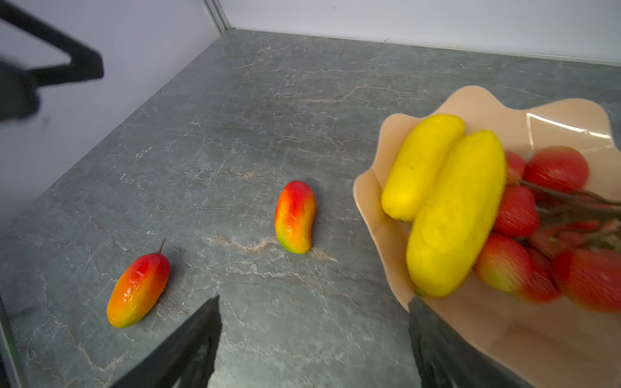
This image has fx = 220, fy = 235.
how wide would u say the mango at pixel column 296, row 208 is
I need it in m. Approximately 0.044 meters.
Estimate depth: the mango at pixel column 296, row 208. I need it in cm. Roughly 24.8 centimeters from the viewpoint.
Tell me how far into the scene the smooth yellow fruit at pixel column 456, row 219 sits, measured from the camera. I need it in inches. The smooth yellow fruit at pixel column 456, row 219 sits about 6.0 inches away.
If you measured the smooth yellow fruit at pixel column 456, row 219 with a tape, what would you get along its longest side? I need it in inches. Best guess, 4.6 inches.
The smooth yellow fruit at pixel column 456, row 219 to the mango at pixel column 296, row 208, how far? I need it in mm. 153 millimeters or so.
